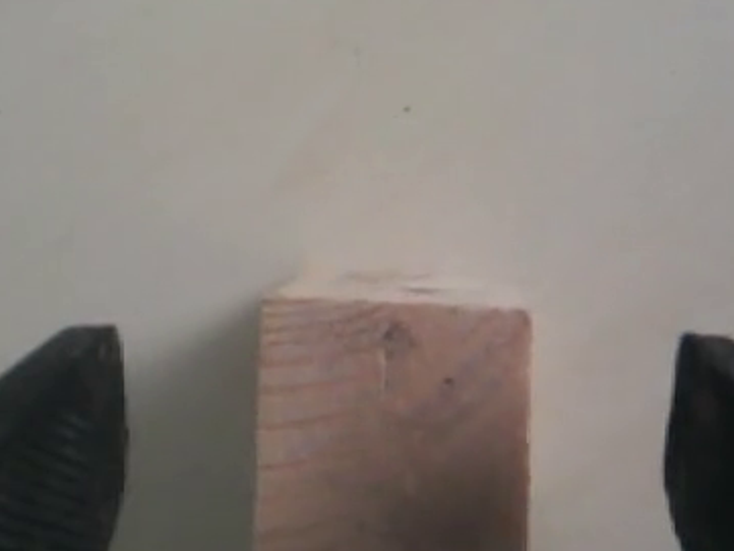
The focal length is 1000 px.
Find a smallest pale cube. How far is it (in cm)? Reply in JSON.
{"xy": [393, 407], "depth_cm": 13.7}
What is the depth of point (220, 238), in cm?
18.1
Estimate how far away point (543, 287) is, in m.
0.177
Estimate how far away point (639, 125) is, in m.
0.177
